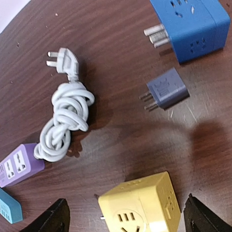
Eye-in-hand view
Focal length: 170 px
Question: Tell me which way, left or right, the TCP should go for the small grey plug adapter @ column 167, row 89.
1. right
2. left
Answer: 1.

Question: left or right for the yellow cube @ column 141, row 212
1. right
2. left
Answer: 1.

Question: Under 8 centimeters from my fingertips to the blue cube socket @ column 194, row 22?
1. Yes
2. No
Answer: 2.

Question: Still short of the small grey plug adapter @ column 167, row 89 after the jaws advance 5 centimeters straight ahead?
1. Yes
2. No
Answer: 1.

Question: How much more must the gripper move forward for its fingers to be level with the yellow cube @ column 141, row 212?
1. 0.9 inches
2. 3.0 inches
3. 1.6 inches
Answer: 1.

